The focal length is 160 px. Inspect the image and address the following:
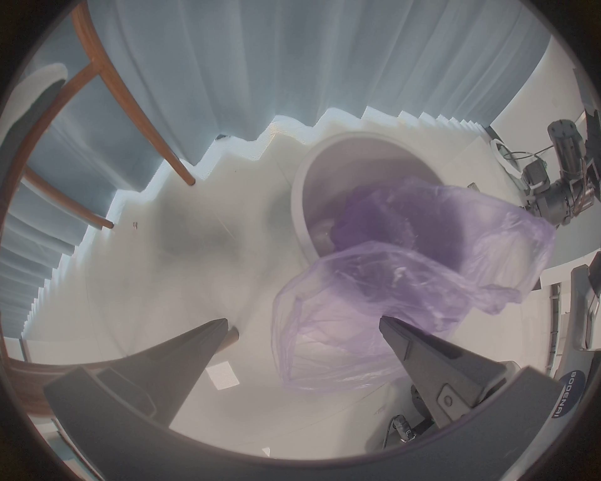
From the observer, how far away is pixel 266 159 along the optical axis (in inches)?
19.30

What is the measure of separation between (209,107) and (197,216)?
0.331 m

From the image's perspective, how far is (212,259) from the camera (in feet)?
1.247

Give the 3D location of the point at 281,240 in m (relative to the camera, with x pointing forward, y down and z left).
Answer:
(0.405, 0.000, 0.047)

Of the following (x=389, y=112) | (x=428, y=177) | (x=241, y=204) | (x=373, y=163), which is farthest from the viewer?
(x=389, y=112)

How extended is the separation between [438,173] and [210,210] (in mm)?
516

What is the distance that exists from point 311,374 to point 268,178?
528mm

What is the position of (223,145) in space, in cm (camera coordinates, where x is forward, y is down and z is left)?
(50.4, -34.4, 28.2)

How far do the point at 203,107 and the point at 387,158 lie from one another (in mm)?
495

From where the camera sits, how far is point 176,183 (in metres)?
0.450

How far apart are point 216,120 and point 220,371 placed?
2.326ft

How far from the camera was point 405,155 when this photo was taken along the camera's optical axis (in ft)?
0.660

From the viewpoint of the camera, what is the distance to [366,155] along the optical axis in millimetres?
224

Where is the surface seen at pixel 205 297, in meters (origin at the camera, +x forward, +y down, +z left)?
(0.348, 0.139, 0.232)

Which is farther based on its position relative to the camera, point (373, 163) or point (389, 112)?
point (389, 112)

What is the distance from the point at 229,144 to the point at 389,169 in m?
0.538

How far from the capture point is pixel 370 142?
20.5 cm

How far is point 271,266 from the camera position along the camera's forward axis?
382 mm

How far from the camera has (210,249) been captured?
0.387 m

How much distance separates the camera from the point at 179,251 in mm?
379

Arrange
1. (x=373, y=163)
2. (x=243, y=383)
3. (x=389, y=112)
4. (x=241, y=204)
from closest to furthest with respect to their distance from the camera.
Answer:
(x=373, y=163), (x=243, y=383), (x=241, y=204), (x=389, y=112)

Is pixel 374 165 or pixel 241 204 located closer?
pixel 374 165

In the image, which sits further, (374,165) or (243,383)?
(243,383)
